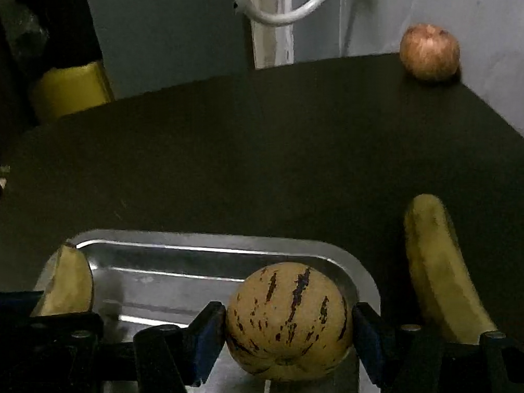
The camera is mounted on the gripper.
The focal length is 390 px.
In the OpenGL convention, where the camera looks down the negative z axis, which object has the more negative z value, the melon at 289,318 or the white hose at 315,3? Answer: the white hose
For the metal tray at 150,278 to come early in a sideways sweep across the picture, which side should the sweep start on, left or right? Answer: left
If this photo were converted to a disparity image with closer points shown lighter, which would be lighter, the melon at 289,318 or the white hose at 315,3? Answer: the melon
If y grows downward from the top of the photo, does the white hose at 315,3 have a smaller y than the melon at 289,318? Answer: yes
